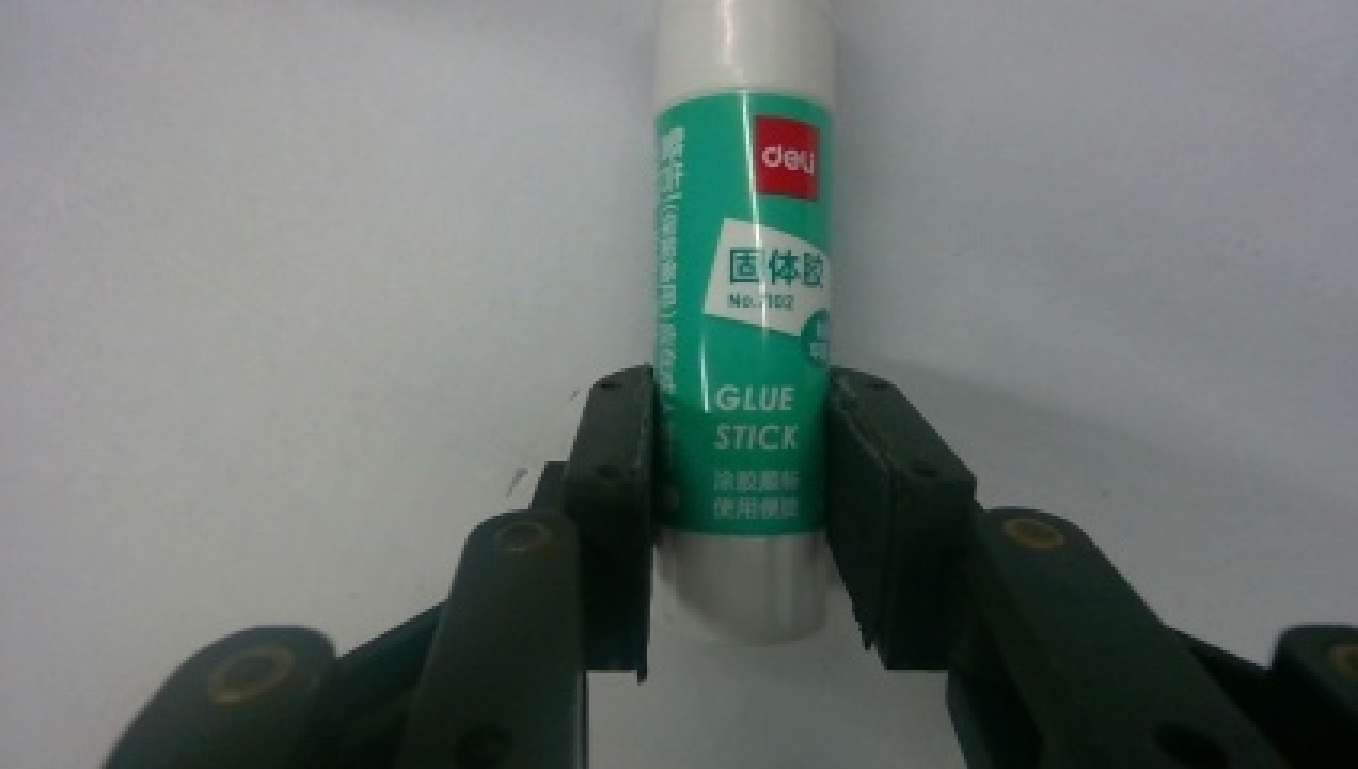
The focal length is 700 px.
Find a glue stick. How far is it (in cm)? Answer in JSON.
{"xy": [741, 49], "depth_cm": 7.6}
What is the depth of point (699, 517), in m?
0.083
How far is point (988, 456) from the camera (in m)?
0.107
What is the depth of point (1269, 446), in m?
0.099
